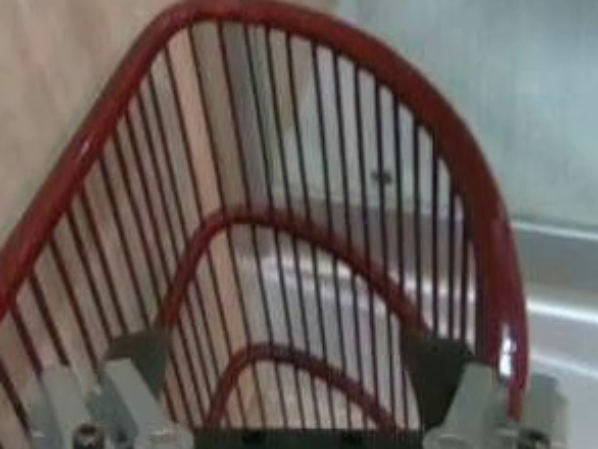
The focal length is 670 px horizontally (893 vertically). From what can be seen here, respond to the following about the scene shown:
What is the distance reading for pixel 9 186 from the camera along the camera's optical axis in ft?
0.990

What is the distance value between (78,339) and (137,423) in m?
0.234

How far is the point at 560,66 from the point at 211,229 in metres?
0.243

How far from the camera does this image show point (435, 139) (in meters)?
0.300

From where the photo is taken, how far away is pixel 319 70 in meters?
0.375

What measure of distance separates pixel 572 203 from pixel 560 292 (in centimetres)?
5.2

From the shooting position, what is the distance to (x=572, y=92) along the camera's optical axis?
1.483 feet

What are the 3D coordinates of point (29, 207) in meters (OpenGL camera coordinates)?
(-0.127, 0.006, -0.307)

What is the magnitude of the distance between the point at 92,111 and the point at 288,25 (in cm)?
11.0

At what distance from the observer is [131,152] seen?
0.378 m

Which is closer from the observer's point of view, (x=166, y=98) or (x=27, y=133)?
(x=27, y=133)

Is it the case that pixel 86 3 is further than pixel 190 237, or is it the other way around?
pixel 190 237

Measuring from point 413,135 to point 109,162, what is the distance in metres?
0.163

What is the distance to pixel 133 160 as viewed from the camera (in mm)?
380

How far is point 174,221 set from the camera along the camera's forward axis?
42.8 cm

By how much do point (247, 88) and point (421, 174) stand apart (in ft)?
0.425

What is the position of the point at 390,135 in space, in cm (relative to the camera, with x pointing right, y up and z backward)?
(4.8, 3.6, -35.5)

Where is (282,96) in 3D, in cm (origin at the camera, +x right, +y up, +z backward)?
(-1.0, 5.8, -40.2)

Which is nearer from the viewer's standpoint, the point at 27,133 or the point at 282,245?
the point at 27,133

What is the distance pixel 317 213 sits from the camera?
1.396 ft

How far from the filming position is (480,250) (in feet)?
0.893
